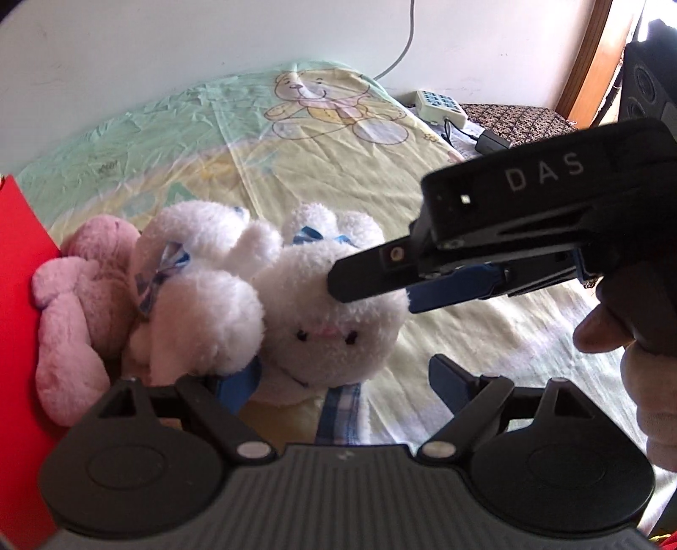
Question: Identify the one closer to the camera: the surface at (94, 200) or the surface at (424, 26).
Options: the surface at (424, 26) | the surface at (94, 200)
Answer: the surface at (94, 200)

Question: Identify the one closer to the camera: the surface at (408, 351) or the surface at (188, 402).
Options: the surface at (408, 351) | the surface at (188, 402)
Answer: the surface at (188, 402)

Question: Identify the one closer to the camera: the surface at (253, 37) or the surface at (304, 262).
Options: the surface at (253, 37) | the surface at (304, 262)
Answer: the surface at (304, 262)

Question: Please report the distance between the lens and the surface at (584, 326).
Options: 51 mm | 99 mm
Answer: 99 mm

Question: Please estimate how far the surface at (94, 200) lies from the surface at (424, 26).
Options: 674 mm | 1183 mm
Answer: 674 mm

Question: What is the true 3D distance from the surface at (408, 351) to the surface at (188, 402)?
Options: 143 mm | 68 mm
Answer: 143 mm

